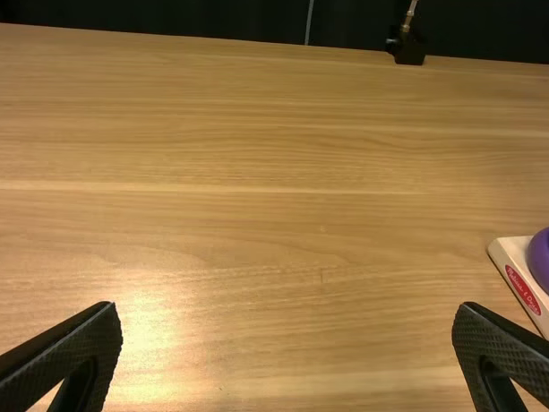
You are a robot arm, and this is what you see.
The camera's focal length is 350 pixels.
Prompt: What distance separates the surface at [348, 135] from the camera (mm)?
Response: 385 millimetres.

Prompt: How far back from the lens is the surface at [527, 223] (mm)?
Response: 310 millimetres.

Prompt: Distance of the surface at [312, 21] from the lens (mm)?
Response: 551 millimetres.

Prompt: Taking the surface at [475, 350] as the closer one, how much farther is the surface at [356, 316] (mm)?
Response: 159 millimetres.

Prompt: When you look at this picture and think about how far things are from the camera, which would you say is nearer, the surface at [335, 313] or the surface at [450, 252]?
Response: The surface at [335, 313].

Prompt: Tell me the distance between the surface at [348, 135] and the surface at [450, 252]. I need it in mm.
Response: 168 millimetres.

